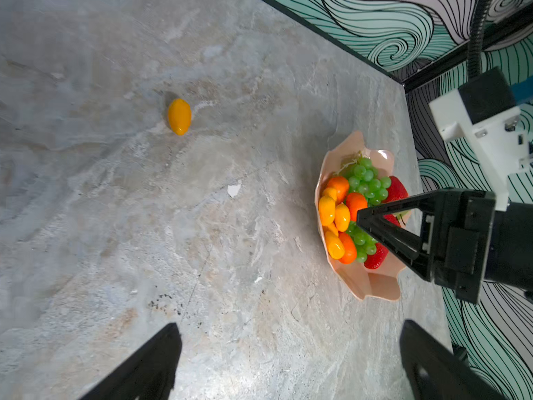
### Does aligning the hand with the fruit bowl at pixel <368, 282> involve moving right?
yes

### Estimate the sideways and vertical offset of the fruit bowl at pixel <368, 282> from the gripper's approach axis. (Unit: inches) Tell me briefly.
You'd move 4.7 in to the right and 7.0 in down.

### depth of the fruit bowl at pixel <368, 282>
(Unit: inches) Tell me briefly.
Estimated at 13.9 in.

